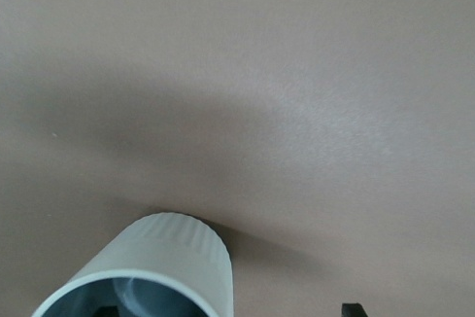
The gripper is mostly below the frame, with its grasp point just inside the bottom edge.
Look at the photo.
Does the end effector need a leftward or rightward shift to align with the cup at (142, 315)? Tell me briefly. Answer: Looks like left.
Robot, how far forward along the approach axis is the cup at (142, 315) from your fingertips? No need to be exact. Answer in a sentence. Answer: The cup at (142, 315) is 58 mm ahead.
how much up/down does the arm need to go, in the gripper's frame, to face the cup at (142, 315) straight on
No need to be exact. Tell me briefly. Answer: Around 31 mm down, I think.
